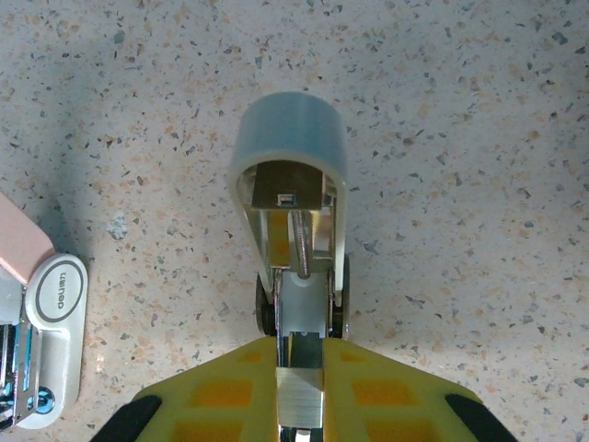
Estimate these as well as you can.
- Which of the spring or the spot at (218, 16) is the shorter distance from the camera?
= spring
- Is the stapler at (291, 157) or is the spot at (424, 255) the farther one from the camera?
= spot at (424, 255)
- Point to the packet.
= no packet in view
- Tell me the distance from the camera to the spot at (154, 281). Answer in inches. Digits only.
= 5.3
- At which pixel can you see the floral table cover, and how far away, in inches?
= not visible
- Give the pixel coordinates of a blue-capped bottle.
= blue-capped bottle not found
